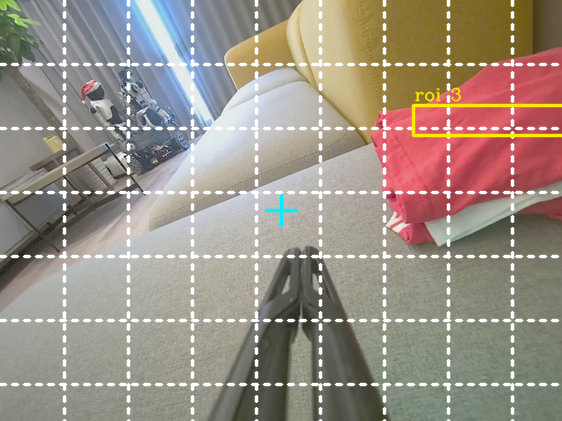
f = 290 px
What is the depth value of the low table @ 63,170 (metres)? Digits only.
1.953
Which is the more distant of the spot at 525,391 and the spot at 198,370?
spot at 198,370
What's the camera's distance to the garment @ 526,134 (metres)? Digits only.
0.170
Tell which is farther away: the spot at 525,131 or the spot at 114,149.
spot at 114,149
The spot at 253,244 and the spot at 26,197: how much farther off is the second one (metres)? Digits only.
1.603
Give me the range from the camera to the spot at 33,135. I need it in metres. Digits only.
2.906
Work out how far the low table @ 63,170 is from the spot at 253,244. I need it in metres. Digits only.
2.178
